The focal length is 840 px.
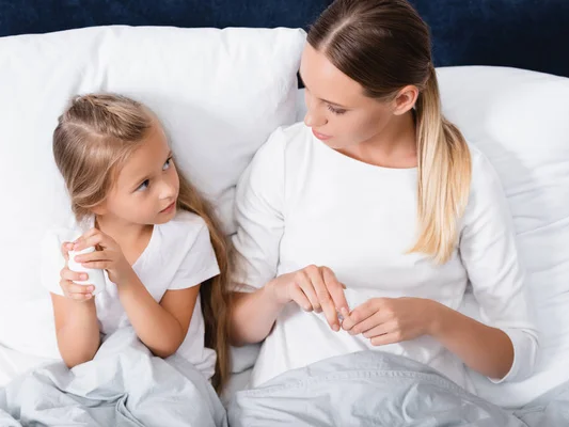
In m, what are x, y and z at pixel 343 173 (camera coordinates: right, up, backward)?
(0.10, 0.07, -1.39)

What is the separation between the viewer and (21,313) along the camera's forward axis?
55.1 inches

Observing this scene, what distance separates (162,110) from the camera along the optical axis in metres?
1.42

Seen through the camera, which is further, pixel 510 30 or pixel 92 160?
pixel 510 30

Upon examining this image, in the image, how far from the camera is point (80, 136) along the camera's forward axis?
1.27 metres

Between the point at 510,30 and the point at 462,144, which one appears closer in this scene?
the point at 462,144

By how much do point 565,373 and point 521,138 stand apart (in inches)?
16.2

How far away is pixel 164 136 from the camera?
132 centimetres

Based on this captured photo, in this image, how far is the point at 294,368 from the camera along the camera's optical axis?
4.41 feet

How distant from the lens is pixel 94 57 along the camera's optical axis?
1426 millimetres

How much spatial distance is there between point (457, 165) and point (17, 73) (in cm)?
74

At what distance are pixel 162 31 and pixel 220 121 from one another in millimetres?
189

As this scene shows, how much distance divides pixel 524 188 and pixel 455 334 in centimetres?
33

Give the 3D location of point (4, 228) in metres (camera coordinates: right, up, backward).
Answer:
(-0.46, -0.03, -1.39)

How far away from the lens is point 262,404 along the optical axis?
4.21 feet

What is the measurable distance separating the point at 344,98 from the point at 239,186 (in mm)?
294

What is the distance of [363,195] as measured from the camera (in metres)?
1.38

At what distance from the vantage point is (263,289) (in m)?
1.37

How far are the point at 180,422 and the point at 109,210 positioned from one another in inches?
13.8

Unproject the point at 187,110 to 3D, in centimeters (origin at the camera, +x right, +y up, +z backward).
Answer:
(-16, 17, -143)
